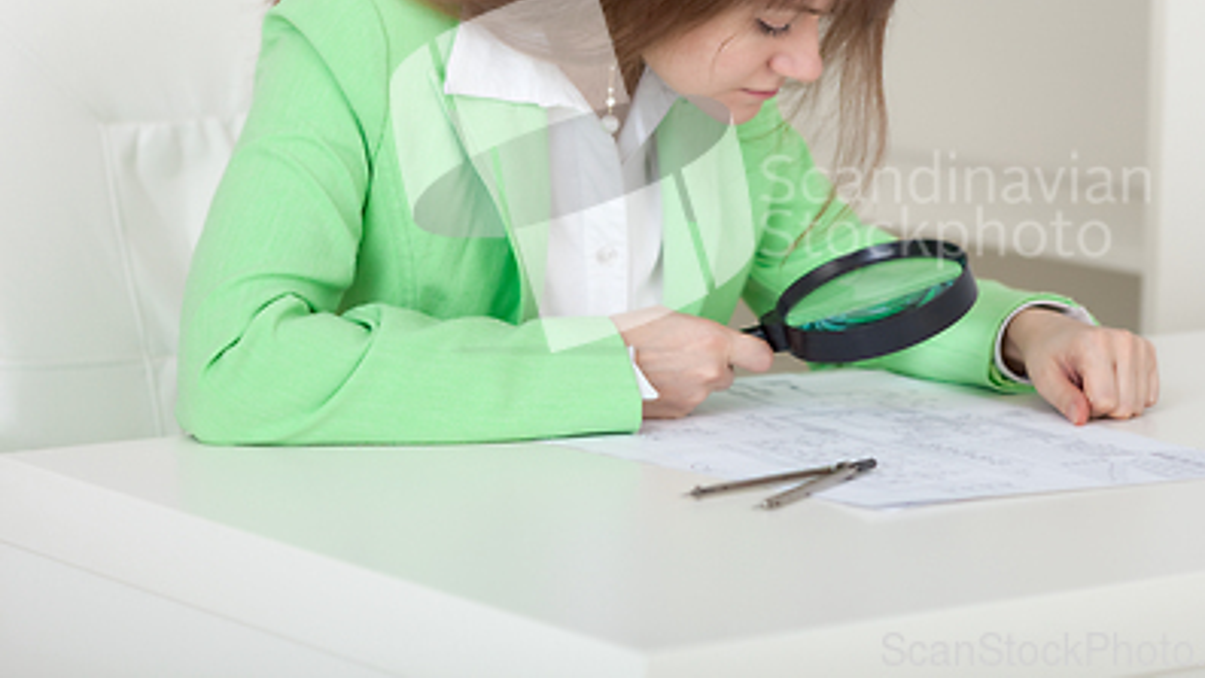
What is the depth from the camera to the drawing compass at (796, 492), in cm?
234.9
